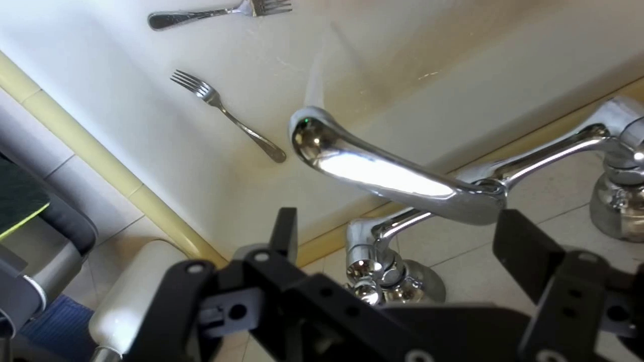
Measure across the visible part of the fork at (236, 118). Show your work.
True size ≈ 21.4 cm
Endpoints: (175, 70), (286, 157)
Size in the image = √((286 - 175)² + (157 - 70)²) = 141 px
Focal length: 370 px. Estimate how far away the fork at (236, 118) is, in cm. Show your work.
Depth = focal length · true size / size in the image = 370 · 21.4 / 141 = 56.2 cm
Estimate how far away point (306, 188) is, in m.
0.56
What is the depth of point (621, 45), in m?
0.39
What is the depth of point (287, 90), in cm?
56.1
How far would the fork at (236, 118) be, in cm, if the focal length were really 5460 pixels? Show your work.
Depth = focal length · true size / size in the image = 5460 · 21.4 / 141 = 828.7 cm
